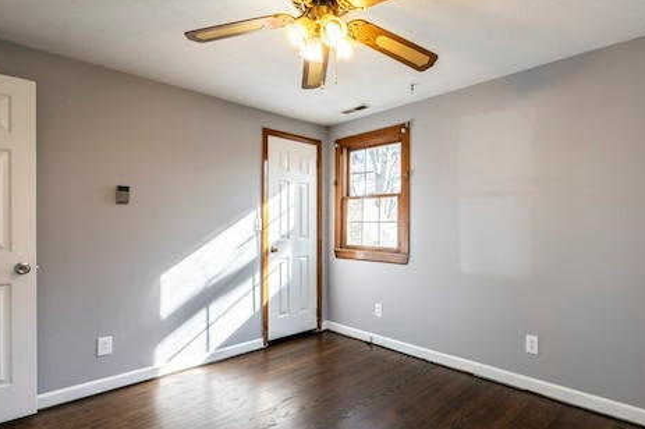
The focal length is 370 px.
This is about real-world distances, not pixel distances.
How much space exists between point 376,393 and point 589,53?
9.03 ft

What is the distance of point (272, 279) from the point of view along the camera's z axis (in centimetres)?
379

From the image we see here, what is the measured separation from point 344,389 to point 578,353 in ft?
5.42

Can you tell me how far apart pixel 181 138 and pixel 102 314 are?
4.86 ft

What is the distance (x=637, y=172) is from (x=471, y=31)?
1.34m

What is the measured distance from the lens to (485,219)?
9.29 feet

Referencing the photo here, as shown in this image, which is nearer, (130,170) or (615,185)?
(615,185)

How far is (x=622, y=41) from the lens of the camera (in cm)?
215

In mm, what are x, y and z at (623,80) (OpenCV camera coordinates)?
(1903, -847, 2162)

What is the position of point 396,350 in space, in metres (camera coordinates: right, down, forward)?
(0.73, 1.32, 3.48)

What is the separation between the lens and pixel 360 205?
398cm

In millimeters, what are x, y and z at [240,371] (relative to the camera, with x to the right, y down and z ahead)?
(-666, 1313, 3127)

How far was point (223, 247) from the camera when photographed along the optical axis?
3455mm

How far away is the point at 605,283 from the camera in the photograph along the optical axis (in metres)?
2.19

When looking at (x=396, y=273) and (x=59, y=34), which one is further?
(x=396, y=273)

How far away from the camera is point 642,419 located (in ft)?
6.58

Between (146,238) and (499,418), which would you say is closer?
(499,418)

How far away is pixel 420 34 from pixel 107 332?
2.98m

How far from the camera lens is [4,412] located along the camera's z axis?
7.91 ft

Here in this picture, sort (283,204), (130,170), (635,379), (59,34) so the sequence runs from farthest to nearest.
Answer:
(283,204) > (130,170) > (59,34) > (635,379)

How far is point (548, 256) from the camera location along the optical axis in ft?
8.09

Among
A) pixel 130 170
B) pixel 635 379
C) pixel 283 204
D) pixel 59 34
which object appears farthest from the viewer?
pixel 283 204

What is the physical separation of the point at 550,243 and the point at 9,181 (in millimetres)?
3532
